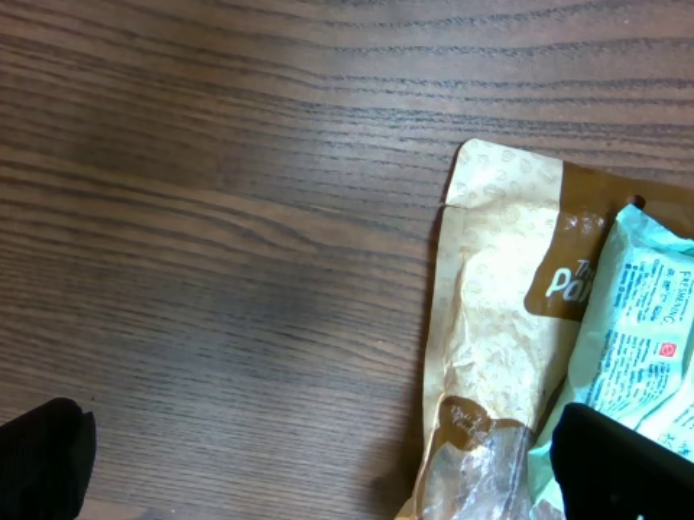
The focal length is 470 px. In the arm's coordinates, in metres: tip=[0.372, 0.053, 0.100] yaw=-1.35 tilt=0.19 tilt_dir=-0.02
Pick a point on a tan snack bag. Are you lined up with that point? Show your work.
Tan snack bag: pixel (532, 207)
Spot straight below the gripper: (297, 273)
Offset right in the image ≈ 0.094 m
Offset up in the image ≈ 0.030 m
Image right, in the arm's axes = (cos(yaw), sin(yaw)) = (cos(-1.35), sin(-1.35)) = (0.219, -0.976)
Image up, in the arm's axes = (-sin(yaw), cos(yaw)) = (0.976, 0.219)
Move = offset right · image right + offset up · image up = 0.094 · (0.219, -0.976) + 0.030 · (0.976, 0.219) = (0.050, -0.085) m
New position = tip + move = (0.372, 0.053) + (0.050, -0.085) = (0.422, -0.032) m
Length of the move = √(0.050² + (-0.085)²) = 0.099 m
Lined up (within 0.02 m)? 0.099 ≥ 0.02, so no
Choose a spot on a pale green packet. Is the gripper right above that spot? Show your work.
Pale green packet: pixel (671, 361)
Spot straight below the gripper: (297, 273)
Offset right in the image ≈ 0.140 m
Offset up in the image ≈ -0.023 m
Image right, in the arm's axes = (cos(yaw), sin(yaw)) = (cos(-1.35), sin(-1.35)) = (0.219, -0.976)
Image up, in the arm's axes = (-sin(yaw), cos(yaw)) = (0.976, 0.219)
Move = offset right · image right + offset up · image up = 0.140 · (0.219, -0.976) + (-0.023) · (0.976, 0.219) = (0.008, -0.142) m
New position = tip + move = (0.372, 0.053) + (0.008, -0.142) = (0.380, -0.089) m
Length of the move = √(0.008² + (-0.142)²) = 0.142 m
Lined up (within 0.02 m)? 0.142 ≥ 0.02, so no
